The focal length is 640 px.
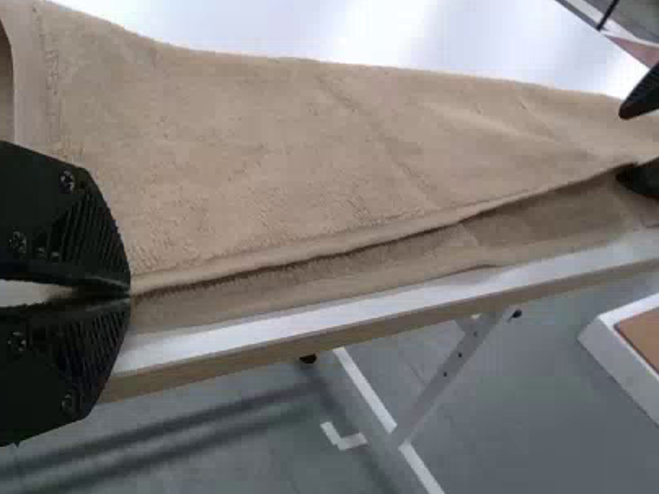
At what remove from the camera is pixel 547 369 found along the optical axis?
5.308ft

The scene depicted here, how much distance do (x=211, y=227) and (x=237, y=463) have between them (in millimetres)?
925

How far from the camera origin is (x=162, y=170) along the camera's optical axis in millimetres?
259

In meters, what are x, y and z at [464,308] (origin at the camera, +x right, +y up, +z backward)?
(0.065, -0.030, -0.307)

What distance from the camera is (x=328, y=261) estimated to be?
0.272m

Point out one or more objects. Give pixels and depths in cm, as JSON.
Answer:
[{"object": "towel", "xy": [296, 152], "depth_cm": 31.1}]

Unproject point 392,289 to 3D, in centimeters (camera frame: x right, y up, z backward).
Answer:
(2.8, -1.9, -28.3)

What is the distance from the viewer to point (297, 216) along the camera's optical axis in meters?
0.277

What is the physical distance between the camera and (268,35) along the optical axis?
45.2 cm

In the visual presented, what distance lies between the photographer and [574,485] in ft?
4.441

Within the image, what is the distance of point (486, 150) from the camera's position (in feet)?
1.282

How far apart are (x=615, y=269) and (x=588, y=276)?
0.107 ft

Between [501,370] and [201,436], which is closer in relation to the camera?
[201,436]

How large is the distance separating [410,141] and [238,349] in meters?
0.184

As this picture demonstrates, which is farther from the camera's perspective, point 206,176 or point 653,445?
point 653,445

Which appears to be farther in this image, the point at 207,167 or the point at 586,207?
the point at 586,207

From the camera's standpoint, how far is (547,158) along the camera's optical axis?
41.5 centimetres

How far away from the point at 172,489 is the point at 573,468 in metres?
0.889
